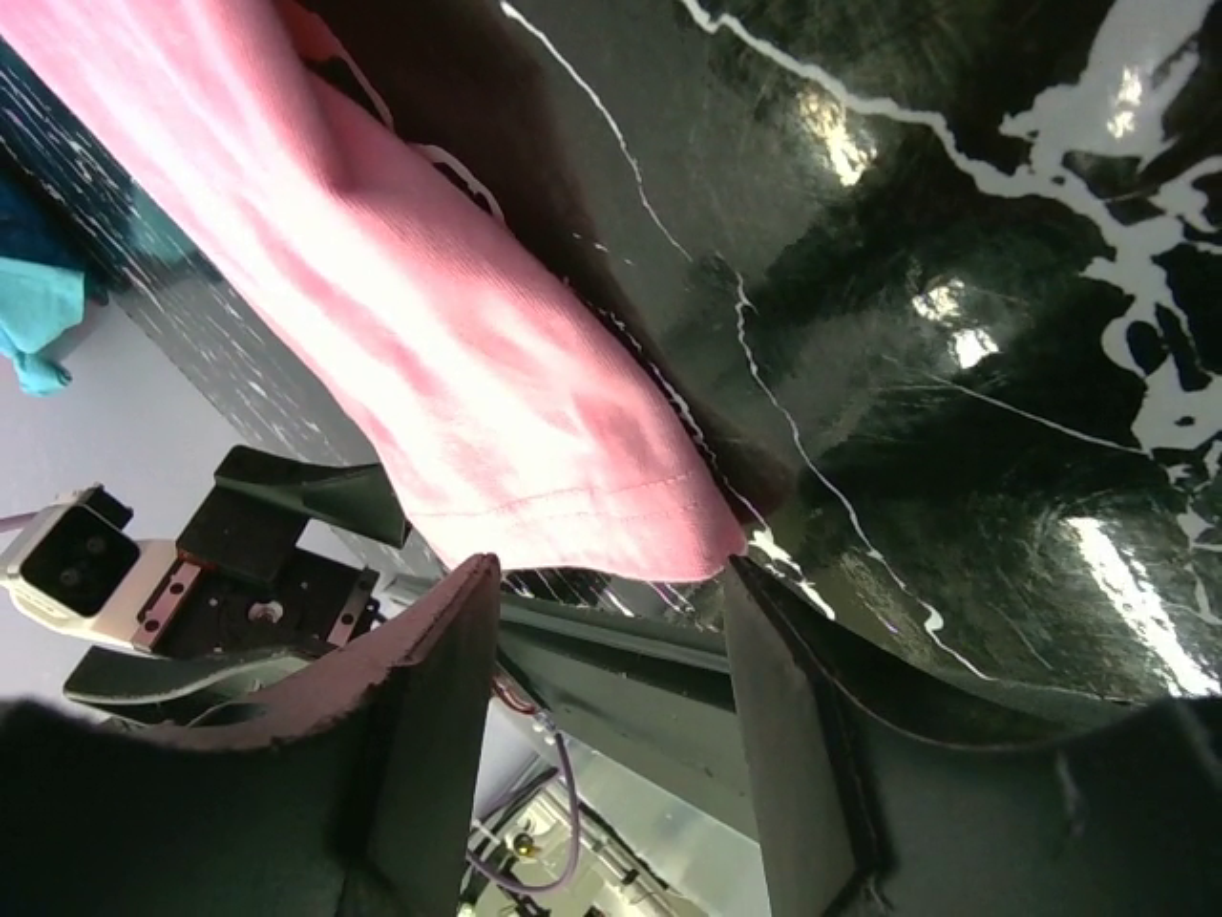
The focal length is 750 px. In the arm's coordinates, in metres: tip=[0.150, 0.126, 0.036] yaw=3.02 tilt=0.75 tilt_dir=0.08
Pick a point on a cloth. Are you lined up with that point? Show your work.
Cloth: at (531, 447)
Going straight down, the gripper lands at: (654, 519)
Gap right in the picture ~ -0.043 m
Gap up in the picture ~ -0.020 m (as if seen from straight overhead; perspective puts the point's pixel above the landing spot)
Picture right, in the arm's axes = (cos(yaw), sin(yaw)) = (cos(3.02), sin(3.02)) = (-0.993, 0.121)
Picture up, in the arm's axes = (-sin(yaw), cos(yaw)) = (-0.121, -0.993)
Move = gap right * picture right + gap up * picture up = -0.043 * (-0.993, 0.121) + (-0.020) * (-0.121, -0.993) = (0.045, 0.015) m
New position = tip + move = (0.150, 0.126) + (0.045, 0.015) = (0.195, 0.141) m
Distance to move = sqrt(0.045**2 + 0.015**2) = 0.047 m
Lined up (within 0.02 m)? 0.047 >= 0.02, so no
